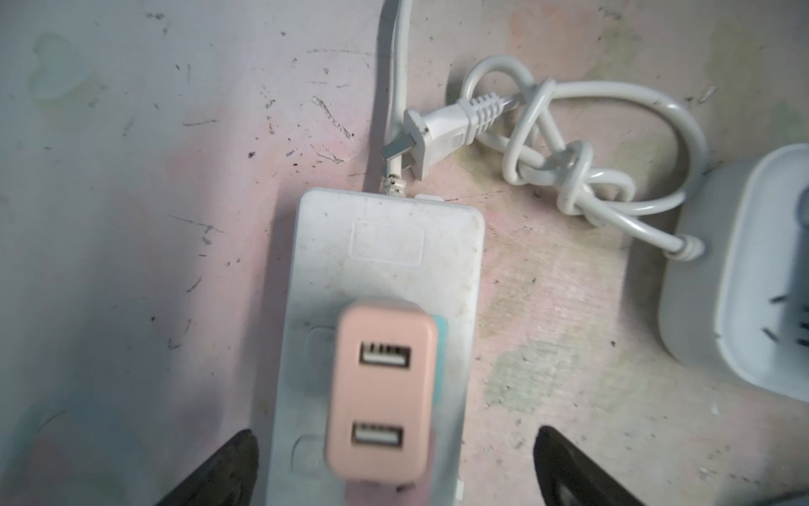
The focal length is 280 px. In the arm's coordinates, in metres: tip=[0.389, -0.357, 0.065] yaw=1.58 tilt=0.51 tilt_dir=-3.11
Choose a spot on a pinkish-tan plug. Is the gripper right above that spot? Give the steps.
Pinkish-tan plug: pixel (379, 394)
Where the gripper would land: (395, 431)
Error right in the image ≈ -0.004 m
Error up in the image ≈ 0.020 m
Image right, in the arm's axes = (cos(yaw), sin(yaw)) = (cos(1.58), sin(1.58)) = (-0.009, 1.000)
Image up, in the arm's axes = (-sin(yaw), cos(yaw)) = (-1.000, -0.009)
Move = error right · image right + error up · image up = -0.004 · (-0.009, 1.000) + 0.020 · (-1.000, -0.009) = (-0.020, -0.004) m
Goal = tip + move = (0.389, -0.357) + (-0.020, -0.004) = (0.369, -0.361) m
Distance to move = √((-0.020)² + (-0.004)²) = 0.02040 m
Lined up (within 0.02 m)? 0.02040 ≥ 0.02, so no
